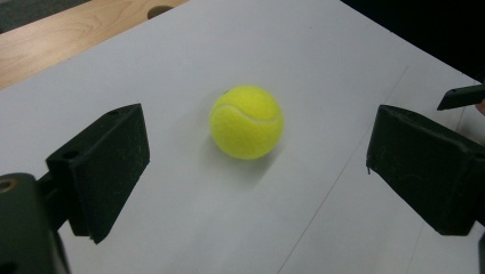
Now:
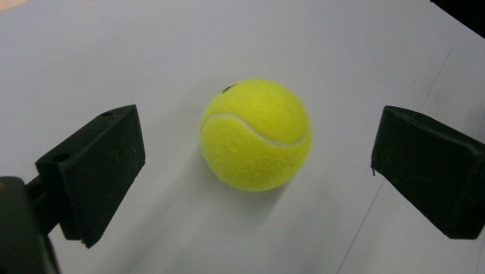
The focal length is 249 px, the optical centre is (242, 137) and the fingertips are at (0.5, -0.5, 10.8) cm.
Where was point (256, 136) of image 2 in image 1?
[244, 116]
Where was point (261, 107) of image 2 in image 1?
[247, 99]
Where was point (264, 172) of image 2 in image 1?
[250, 140]
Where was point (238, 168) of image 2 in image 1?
[234, 138]
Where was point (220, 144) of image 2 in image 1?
[222, 123]
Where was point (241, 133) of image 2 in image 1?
[235, 115]
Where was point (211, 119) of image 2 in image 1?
[216, 110]
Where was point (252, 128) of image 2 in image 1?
[241, 111]
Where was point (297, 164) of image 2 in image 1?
[273, 137]
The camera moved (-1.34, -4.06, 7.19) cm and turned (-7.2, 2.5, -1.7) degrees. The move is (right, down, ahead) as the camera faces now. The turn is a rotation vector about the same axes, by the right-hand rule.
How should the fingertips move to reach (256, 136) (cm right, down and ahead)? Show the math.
Match in image 1: (244, 116)
Lens distortion: small
With the camera's turn undone = (244, 116) rotated by (7.2, -2.5, 1.7) degrees = (234, 84)
Shift in y = 84 − 136 = -52 px
Pixels from centre = 84 − 137 = -53 px
Depth = (focal length × move down − pixels from centre × move ahead) ÷ shift = (249 × (-4.06) − (-53) × 7.19) ÷ (-52) = (-1010.94 − (-381.07)) ÷ (-52) = -629.87 ÷ (-52) = 12.1 cm
Right of the camera = (x − centre x) × depth ÷ focal length = (256 − 242) × 12.1 ÷ 249 = 0.7 cm
Down from the camera = (y − centre y) × depth ÷ focal length = (136 − 137) × 12.1 ÷ 249 = 0.0 cm
Offset = (right, down, depth) − fingertips = (0.7, 0.0, 12.1) − (0.5, -0.5, 10.8) = (0.2, 0.5, 1.3) cm
Is that point where the fingertips would close? maybe
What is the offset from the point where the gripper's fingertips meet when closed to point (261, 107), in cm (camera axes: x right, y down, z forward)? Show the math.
Match in image 1: (247, 99)
Lens distortion: small
With the camera's turn undone = (247, 99) rotated by (7.2, -2.5, 1.7) degrees = (238, 66)
Shift in y = 66 − 107 = -41 px
Pixels from centre = 66 − 137 = -71 px
Depth = (focal length × move down − pixels from centre × move ahead) ÷ shift = (249 × (-4.06) − (-71) × 7.19) ÷ (-41) = (-1010.94 − (-510.49)) ÷ (-41) = -500.45 ÷ (-41) = 12.2 cm
Right of the camera = (x − centre x) × depth ÷ focal length = (261 − 242) × 12.2 ÷ 249 = 0.9 cm
Down from the camera = (y − centre y) × depth ÷ focal length = (107 − 137) × 12.2 ÷ 249 = -1.5 cm
Offset = (right, down, depth) − fingertips = (0.9, -1.5, 12.2) − (0.5, -0.5, 10.8) = (0.4, -1.0, 1.4) cm
Is that point where the fingertips would close? no
